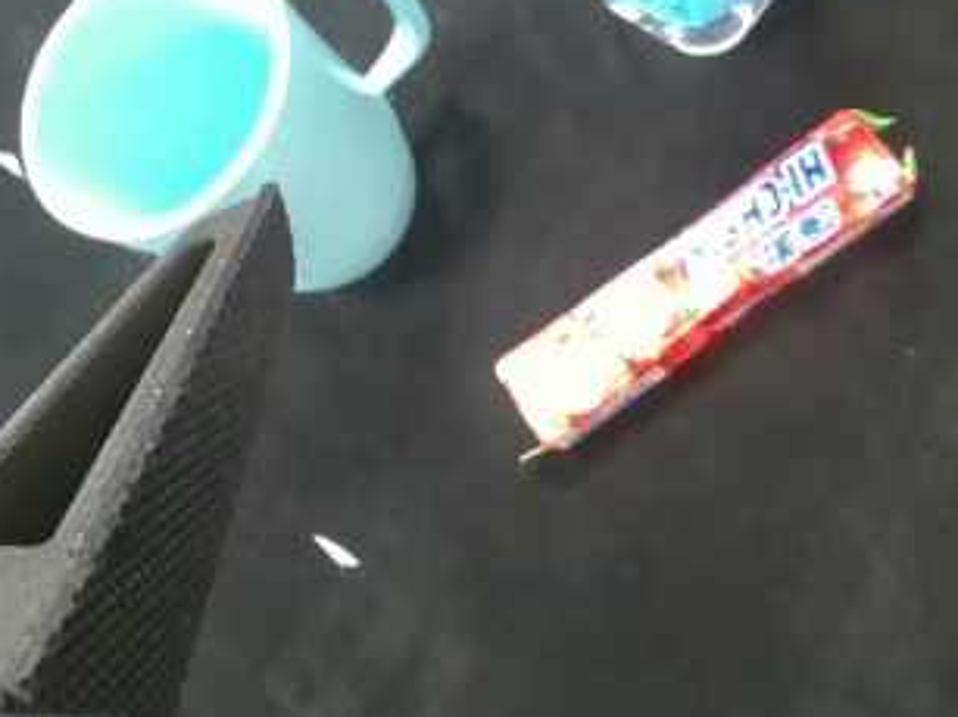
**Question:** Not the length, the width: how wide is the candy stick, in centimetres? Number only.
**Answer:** 3.0

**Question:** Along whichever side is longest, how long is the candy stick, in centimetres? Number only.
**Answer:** 12.8

